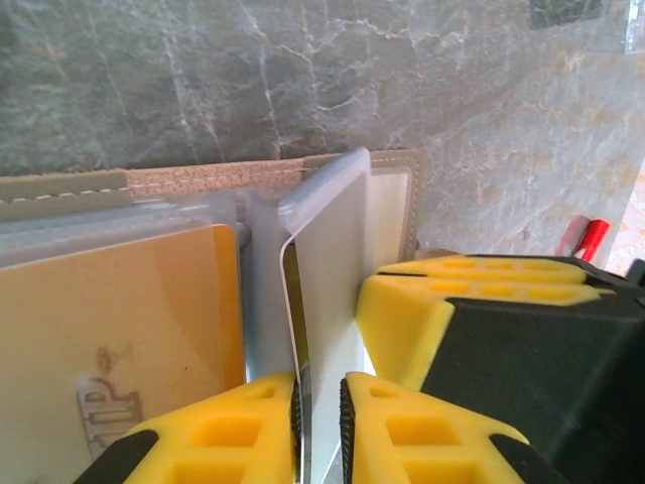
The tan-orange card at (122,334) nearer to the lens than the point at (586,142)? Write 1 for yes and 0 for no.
1

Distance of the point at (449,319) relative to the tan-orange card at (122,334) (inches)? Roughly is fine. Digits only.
3

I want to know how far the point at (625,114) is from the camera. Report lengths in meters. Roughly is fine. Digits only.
0.34

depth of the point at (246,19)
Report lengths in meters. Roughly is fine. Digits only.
0.08

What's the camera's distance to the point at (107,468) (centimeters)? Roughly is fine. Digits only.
5

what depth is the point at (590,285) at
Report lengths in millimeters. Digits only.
109

